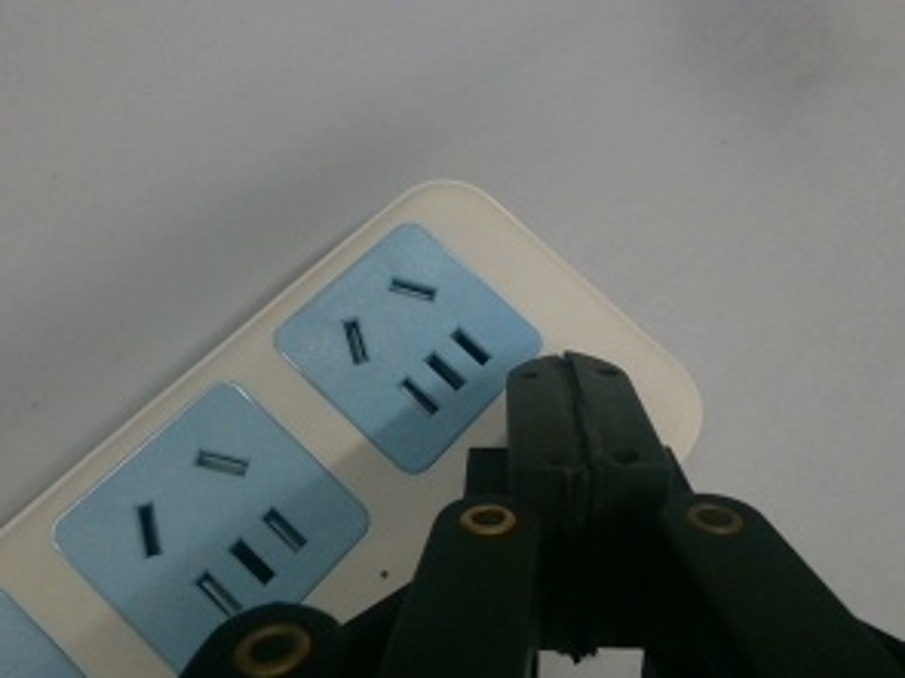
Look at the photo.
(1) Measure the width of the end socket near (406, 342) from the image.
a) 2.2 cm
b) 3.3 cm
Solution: b
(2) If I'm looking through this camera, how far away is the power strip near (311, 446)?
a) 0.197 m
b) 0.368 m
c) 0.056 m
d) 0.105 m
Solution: d
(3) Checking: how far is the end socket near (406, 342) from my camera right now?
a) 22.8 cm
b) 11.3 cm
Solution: b
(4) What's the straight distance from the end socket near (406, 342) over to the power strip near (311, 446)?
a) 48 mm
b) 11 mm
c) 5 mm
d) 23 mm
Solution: d
